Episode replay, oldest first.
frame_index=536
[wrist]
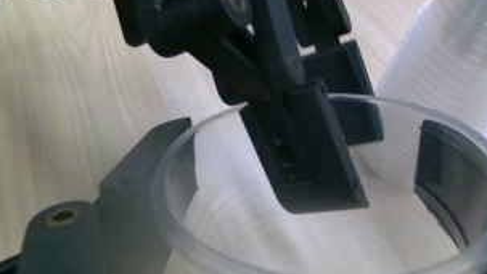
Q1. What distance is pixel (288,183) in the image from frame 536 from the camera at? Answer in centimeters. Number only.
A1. 7.6

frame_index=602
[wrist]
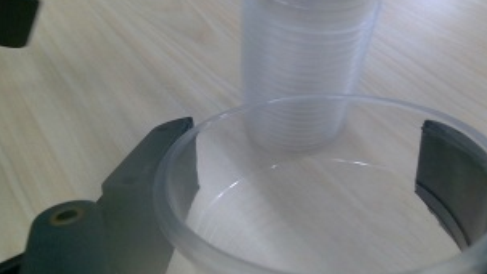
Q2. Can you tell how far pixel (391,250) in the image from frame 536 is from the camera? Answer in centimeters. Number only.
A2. 18.6

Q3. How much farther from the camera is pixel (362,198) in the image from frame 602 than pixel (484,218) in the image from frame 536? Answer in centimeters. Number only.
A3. 12.3

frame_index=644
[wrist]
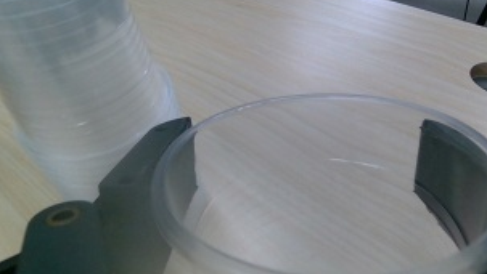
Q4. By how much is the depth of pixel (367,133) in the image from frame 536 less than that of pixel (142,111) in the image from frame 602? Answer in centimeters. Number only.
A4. 13.1

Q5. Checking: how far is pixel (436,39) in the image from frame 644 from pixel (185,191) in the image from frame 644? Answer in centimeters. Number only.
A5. 34.5

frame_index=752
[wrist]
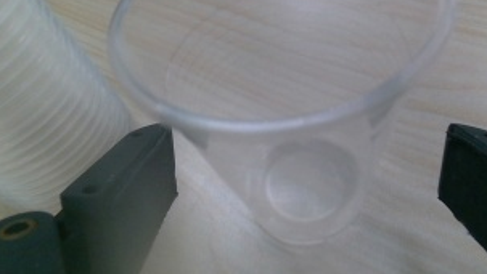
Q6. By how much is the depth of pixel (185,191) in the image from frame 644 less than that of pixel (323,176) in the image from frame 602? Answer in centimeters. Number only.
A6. 11.5

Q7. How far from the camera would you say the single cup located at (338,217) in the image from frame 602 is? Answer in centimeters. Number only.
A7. 19.4

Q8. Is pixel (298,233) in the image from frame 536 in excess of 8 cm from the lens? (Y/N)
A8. Y

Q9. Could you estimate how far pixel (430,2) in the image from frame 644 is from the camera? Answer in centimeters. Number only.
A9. 156.3

